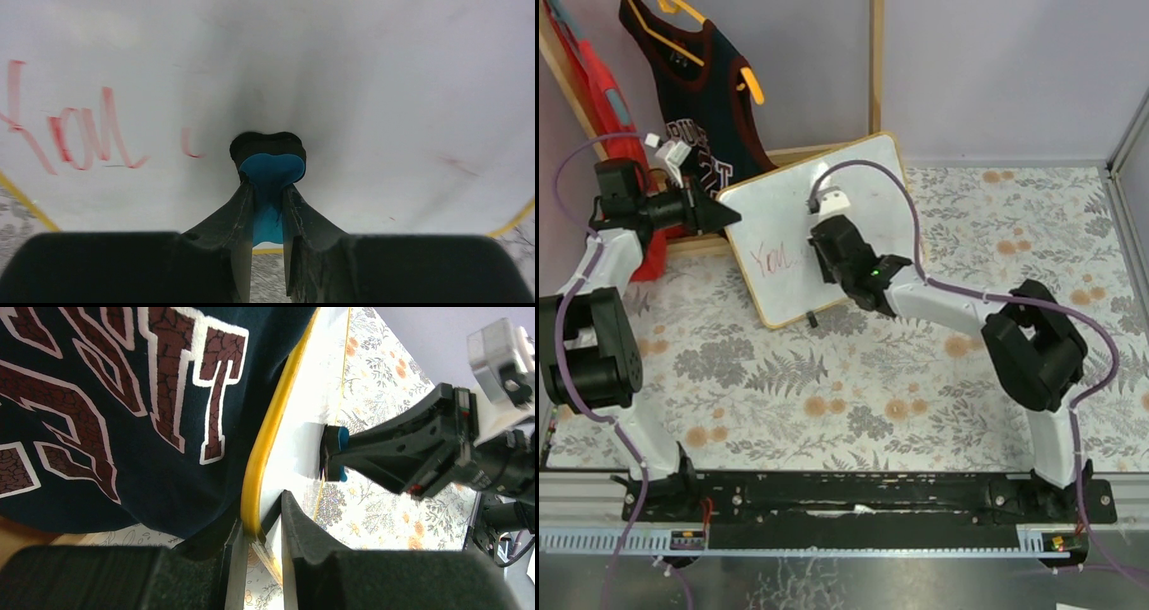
Q1. how much further back is the spot at (349,218) compared to the blue eraser at pixel (270,167)
No need to be exact.
A1. about 0.07 meters

Q2. how much further back is the spot at (496,218) compared to the spot at (334,102)
No need to be exact.
A2. about 0.08 meters

Q3. how much further back is the spot at (512,252) compared to the spot at (2,97)
No need to be exact.
A3. about 0.13 meters

Q4. Between the whiteboard at pixel (404,82) and the blue eraser at pixel (270,167), how far is it? No need to be exact.
A4. about 0.07 meters

Q5. Say the depth of the whiteboard at pixel (404,82). No need to be exact.
A5. about 0.12 meters

Q6. does the camera sit more than 0.046 meters from the spot at (472,37)
A6. yep

